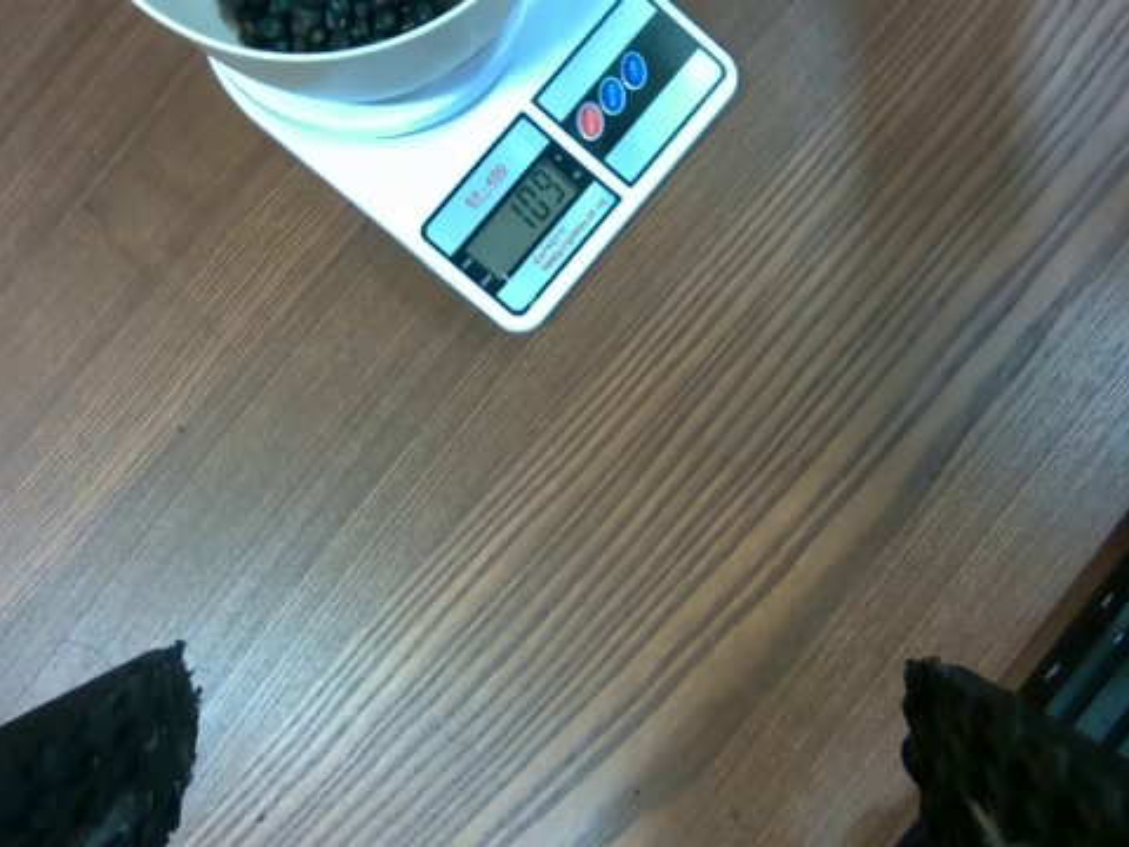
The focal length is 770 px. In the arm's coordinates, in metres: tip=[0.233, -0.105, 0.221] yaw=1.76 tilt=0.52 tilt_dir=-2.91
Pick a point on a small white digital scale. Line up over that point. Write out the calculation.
Small white digital scale: pixel (504, 165)
Where the gripper would land: (578, 539)
Error right in the image ≈ -0.031 m
Error up in the image ≈ 0.156 m
Image right, in the arm's axes = (cos(yaw), sin(yaw)) = (cos(1.76), sin(1.76)) = (-0.188, 0.982)
Image up, in the arm's axes = (-sin(yaw), cos(yaw)) = (-0.982, -0.188)
Move = error right · image right + error up · image up = -0.031 · (-0.188, 0.982) + 0.156 · (-0.982, -0.188) = (-0.147, -0.060) m
New position = tip + move = (0.233, -0.105) + (-0.147, -0.060) = (0.086, -0.165) m
Length of the move = √((-0.147)² + (-0.060)²) = 0.159 m
Lined up to begin with (within 0.02 m)? 0.159 ≥ 0.02, so no
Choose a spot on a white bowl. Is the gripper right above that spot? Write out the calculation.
White bowl: pixel (363, 74)
Where the gripper would land: (578, 539)
Error right in the image ≈ -0.072 m
Error up in the image ≈ 0.160 m
Image right, in the arm's axes = (cos(yaw), sin(yaw)) = (cos(1.76), sin(1.76)) = (-0.188, 0.982)
Image up, in the arm's axes = (-sin(yaw), cos(yaw)) = (-0.982, -0.188)
Move = error right · image right + error up · image up = -0.072 · (-0.188, 0.982) + 0.160 · (-0.982, -0.188) = (-0.144, -0.101) m
New position = tip + move = (0.233, -0.105) + (-0.144, -0.101) = (0.089, -0.206) m
Length of the move = √((-0.144)² + (-0.101)²) = 0.176 m
Lined up (within 0.02 m)? 0.176 ≥ 0.02, so no
